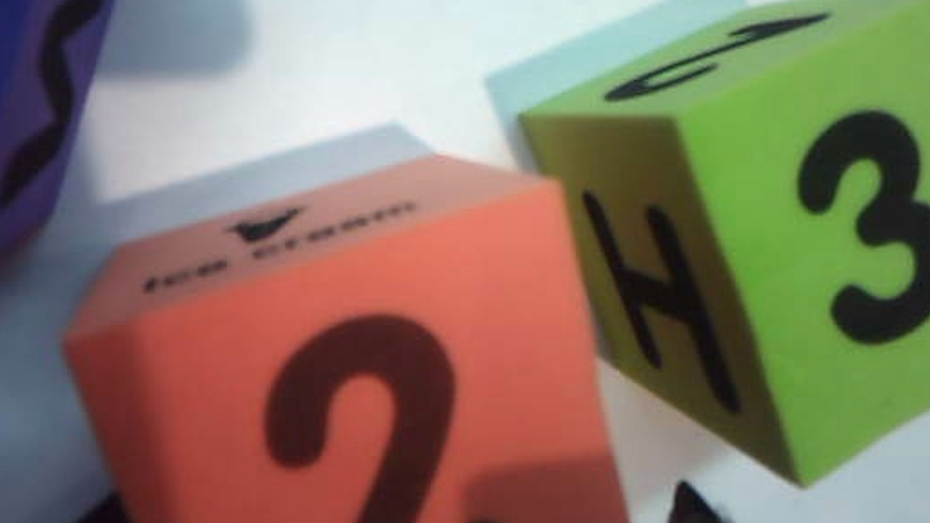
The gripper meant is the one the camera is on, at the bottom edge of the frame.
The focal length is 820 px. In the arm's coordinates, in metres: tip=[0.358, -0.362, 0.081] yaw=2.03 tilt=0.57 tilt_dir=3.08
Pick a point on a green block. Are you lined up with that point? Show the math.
Green block: at (801, 255)
Spot straight below the gripper: (408, 512)
Gap right in the image: about 0.043 m
Gap up in the image: about 0.031 m
Image right, in the arm's axes = (cos(yaw), sin(yaw)) = (cos(2.03), sin(2.03)) = (-0.443, 0.896)
Image up, in the arm's axes = (-sin(yaw), cos(yaw)) = (-0.896, -0.443)
Move = gap right * image right + gap up * image up = 0.043 * (-0.443, 0.896) + 0.031 * (-0.896, -0.443) = (-0.047, 0.025) m
Target = tip + move = (0.358, -0.362) + (-0.047, 0.025) = (0.311, -0.337) m
Length of the move = sqrt((-0.047)^2 + 0.025^2) = 0.053 m
Lined up (within 0.02 m)? 0.053 >= 0.02, so no
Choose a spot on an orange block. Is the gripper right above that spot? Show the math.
Orange block: at (356, 418)
Spot straight below the gripper: (408, 512)
Gap right in the image: about -0.008 m
Gap up in the image: about 0.015 m
Image right, in the arm's axes = (cos(yaw), sin(yaw)) = (cos(2.03), sin(2.03)) = (-0.443, 0.896)
Image up, in the arm's axes = (-sin(yaw), cos(yaw)) = (-0.896, -0.443)
Move = gap right * image right + gap up * image up = -0.008 * (-0.443, 0.896) + 0.015 * (-0.896, -0.443) = (-0.010, -0.014) m
Target = tip + move = (0.358, -0.362) + (-0.010, -0.014) = (0.348, -0.376) m
Length of the move = sqrt((-0.010)^2 + (-0.014)^2) = 0.017 m
Lined up (within 0.02 m)? 0.017 < 0.02, so yes
